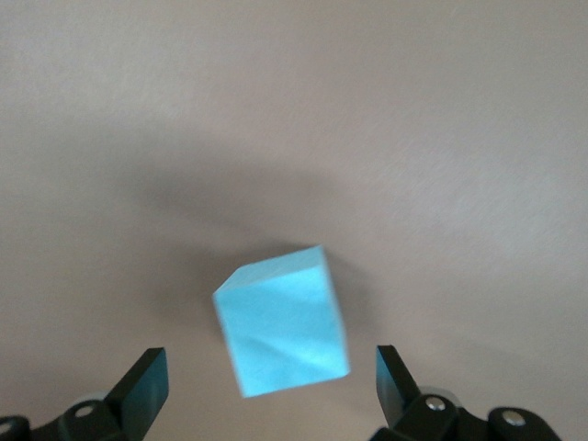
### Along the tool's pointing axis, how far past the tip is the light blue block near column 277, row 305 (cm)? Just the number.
2.1

